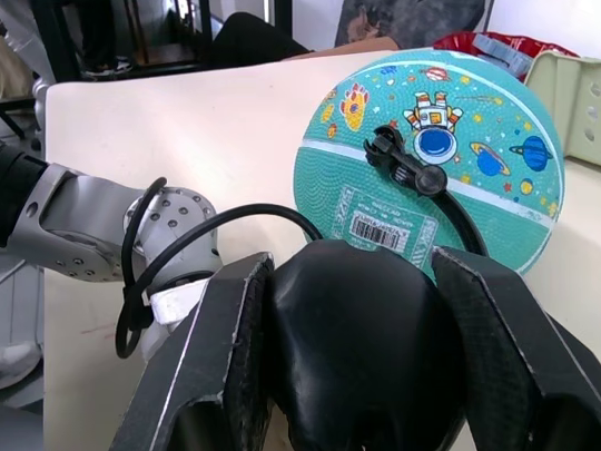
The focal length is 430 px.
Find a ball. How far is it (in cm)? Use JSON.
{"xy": [466, 118], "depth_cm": 22.2}
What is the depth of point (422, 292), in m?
0.083
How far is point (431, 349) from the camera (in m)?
0.075
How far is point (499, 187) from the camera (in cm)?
22.3
